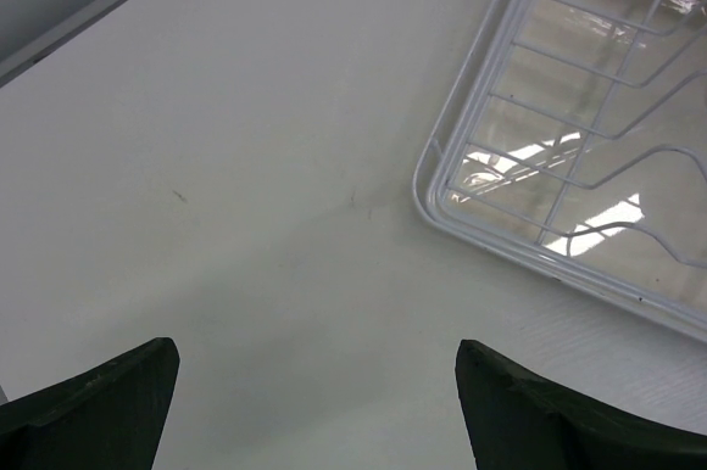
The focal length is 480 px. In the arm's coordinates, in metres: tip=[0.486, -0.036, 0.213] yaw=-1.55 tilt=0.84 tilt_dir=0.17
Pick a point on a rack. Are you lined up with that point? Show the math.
Rack: at (636, 70)
Where the gripper would land if lowered straight down: (372, 301)
Offset right in the picture ~ 0.166 m
Offset up in the picture ~ 0.145 m
Picture right, in the arm's axes = (cos(yaw), sin(yaw)) = (cos(-1.55), sin(-1.55)) = (0.021, -1.000)
Picture up, in the arm's axes = (-sin(yaw), cos(yaw)) = (1.000, 0.021)
Move = offset right * picture right + offset up * picture up = 0.166 * (0.021, -1.000) + 0.145 * (1.000, 0.021) = (0.148, -0.163) m
Target = tip + move = (0.486, -0.036) + (0.148, -0.163) = (0.634, -0.199) m
Distance to move = sqrt(0.148**2 + (-0.163)**2) = 0.220 m
Lined up (within 0.02 m)? 0.220 >= 0.02, so no
